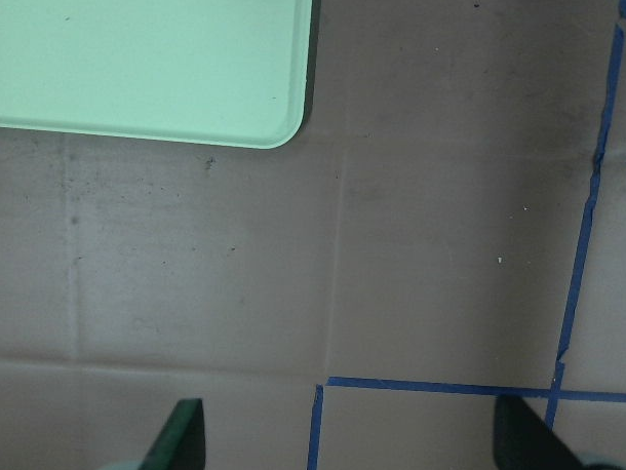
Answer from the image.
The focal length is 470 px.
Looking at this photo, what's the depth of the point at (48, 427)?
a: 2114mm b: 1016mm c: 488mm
c

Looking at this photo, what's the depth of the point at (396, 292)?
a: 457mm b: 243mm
a

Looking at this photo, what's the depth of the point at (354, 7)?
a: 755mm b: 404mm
b

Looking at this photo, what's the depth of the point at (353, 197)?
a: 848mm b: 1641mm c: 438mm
c

